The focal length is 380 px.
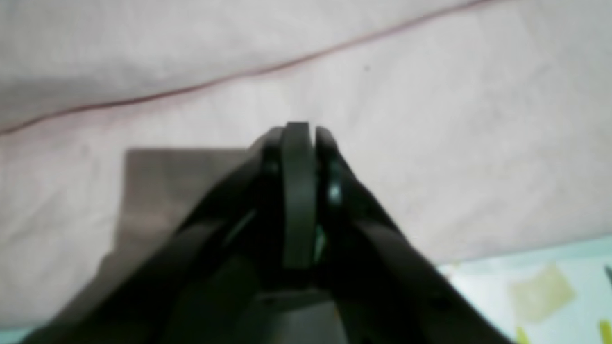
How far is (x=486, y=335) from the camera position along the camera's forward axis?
0.056 meters

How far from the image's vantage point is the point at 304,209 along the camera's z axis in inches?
3.53

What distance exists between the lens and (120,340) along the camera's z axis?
52 mm

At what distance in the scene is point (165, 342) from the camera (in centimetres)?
5.4

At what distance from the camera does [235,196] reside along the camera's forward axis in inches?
3.34

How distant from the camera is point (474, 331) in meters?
0.056

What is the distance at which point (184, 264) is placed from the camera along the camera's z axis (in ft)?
0.219

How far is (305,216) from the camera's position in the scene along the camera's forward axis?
3.54 inches

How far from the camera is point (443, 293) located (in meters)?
0.064
